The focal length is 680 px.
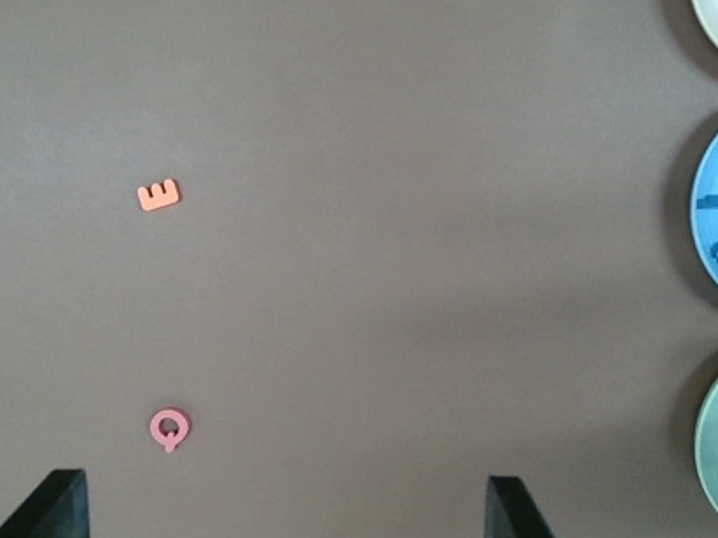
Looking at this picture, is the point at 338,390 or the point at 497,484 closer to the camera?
the point at 497,484

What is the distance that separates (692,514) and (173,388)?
486mm

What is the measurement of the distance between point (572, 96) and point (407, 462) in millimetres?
350

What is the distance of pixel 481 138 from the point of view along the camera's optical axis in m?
0.58

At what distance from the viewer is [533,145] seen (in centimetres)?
58.3

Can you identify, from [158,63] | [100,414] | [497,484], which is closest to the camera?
[497,484]

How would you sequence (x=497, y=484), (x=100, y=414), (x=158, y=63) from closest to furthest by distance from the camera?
(x=497, y=484)
(x=158, y=63)
(x=100, y=414)

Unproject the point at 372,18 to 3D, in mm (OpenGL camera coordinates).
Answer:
(11, 210, -561)

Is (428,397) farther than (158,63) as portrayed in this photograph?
Yes

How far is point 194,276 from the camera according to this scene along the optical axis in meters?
0.58

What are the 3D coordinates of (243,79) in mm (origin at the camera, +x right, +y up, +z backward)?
(-97, 160, -561)

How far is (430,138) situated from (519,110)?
0.261 ft

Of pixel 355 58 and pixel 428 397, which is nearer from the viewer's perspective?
pixel 355 58

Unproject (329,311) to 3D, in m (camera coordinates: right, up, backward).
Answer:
(-0.026, -0.037, -0.591)

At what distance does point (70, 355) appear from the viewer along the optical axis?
1.914 ft

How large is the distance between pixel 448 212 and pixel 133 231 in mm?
271

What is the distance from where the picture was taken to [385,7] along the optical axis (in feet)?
1.84

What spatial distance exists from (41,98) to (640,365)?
0.57 m

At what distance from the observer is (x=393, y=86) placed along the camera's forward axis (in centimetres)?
57.0

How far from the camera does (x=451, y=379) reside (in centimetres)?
60.6

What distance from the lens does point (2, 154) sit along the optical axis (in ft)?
1.83

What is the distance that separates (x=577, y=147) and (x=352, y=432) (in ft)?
1.04

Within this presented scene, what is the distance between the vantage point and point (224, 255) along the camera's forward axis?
58.0 centimetres
